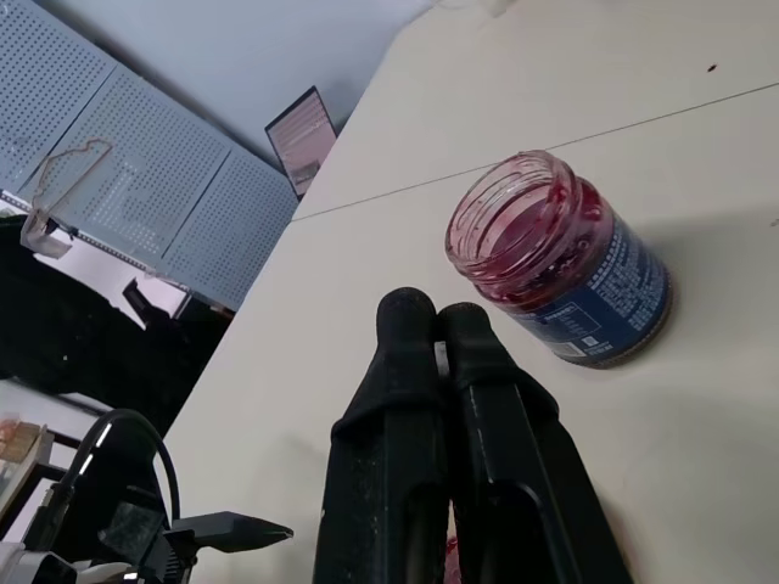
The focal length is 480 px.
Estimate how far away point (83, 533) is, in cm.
23.7
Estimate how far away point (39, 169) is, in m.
1.23
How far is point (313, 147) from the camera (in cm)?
108.8
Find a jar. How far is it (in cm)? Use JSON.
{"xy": [555, 254], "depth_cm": 15.8}
